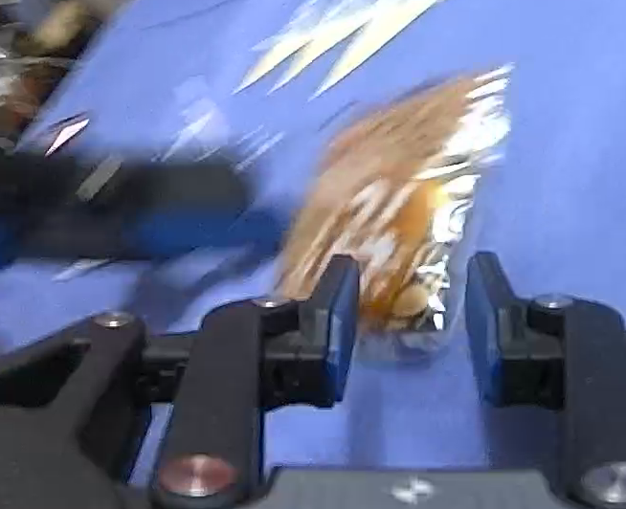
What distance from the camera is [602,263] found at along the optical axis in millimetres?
145

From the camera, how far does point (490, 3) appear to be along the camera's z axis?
0.241m

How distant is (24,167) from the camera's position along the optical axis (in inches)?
6.58

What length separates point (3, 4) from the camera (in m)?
0.947

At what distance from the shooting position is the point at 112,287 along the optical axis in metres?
0.312

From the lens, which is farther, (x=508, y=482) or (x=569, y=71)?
(x=569, y=71)

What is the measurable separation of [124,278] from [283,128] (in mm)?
96

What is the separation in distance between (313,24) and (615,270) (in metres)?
0.252

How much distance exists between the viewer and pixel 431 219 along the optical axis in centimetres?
15.7

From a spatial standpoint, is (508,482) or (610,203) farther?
(610,203)

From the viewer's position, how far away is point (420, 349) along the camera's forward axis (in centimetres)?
17.0

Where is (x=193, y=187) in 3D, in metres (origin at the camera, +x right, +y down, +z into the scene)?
(-0.030, -0.016, 0.180)

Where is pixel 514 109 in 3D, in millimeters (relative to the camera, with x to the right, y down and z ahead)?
(58, -41, 197)

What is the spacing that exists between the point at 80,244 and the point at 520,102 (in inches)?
5.13

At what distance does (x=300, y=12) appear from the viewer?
37.7 centimetres

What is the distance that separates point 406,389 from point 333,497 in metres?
0.112

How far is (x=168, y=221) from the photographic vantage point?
182 millimetres

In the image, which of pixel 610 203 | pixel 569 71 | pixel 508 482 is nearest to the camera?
pixel 508 482

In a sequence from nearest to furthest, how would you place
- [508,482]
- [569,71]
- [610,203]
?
[508,482]
[610,203]
[569,71]

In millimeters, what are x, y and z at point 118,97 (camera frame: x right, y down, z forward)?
(-156, -119, 542)

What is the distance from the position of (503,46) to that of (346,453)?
13.8 cm

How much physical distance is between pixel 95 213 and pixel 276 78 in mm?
187
